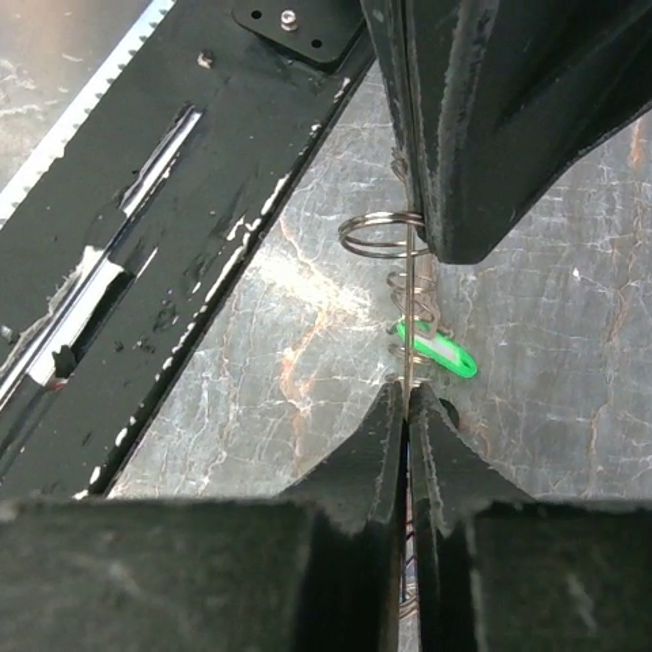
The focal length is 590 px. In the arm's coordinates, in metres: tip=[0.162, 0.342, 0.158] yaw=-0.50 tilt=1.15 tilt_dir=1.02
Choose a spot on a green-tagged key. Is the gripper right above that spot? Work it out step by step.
Green-tagged key: pixel (438, 347)
Where the gripper would land: (379, 439)
Offset right in the image ≈ 0.029 m
Offset up in the image ≈ 0.045 m
Image right, in the arm's axes = (cos(yaw), sin(yaw)) = (cos(-0.50), sin(-0.50)) = (0.878, -0.479)
Image up, in the arm's axes = (-sin(yaw), cos(yaw)) = (0.479, 0.878)
Move = offset right × image right + offset up × image up = 0.029 × (0.878, -0.479) + 0.045 × (0.479, 0.878) = (0.047, 0.026) m
New position = tip + move = (0.162, 0.342) + (0.047, 0.026) = (0.209, 0.368) m
Length of the move = √(0.047² + 0.026²) = 0.054 m
Lined up (within 0.02 m)? 0.054 ≥ 0.02, so no
